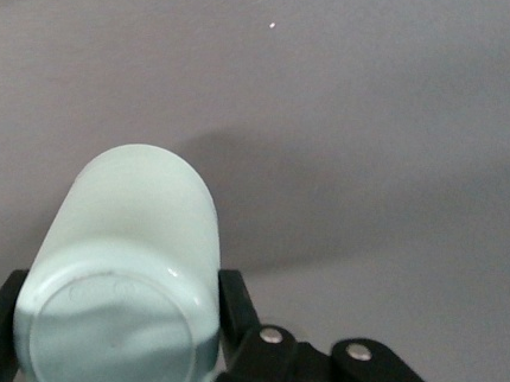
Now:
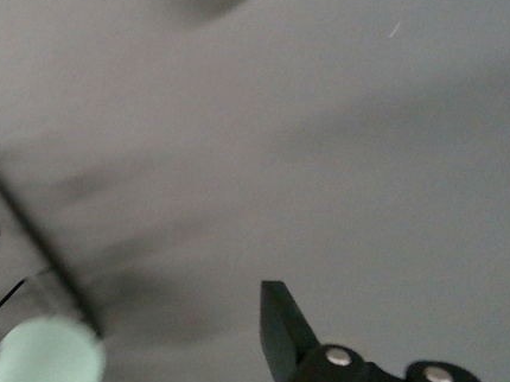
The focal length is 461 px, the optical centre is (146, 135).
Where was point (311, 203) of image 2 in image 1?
hidden
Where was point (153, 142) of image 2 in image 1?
out of view
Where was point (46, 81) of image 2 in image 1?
out of view
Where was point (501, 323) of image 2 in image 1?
out of view
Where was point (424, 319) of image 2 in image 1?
out of view
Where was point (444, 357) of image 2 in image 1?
out of view
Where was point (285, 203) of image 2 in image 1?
hidden
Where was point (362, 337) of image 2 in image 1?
out of view
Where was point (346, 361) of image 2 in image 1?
on the gripper
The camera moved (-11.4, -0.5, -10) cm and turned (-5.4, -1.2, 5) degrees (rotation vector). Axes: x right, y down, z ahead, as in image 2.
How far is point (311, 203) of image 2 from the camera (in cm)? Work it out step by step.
Match in image 1: hidden, so can't triangulate
Depth ~ 36.6 cm
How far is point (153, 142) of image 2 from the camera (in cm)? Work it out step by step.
Match in image 1: out of view, so can't triangulate
Depth ~ 36.3 cm
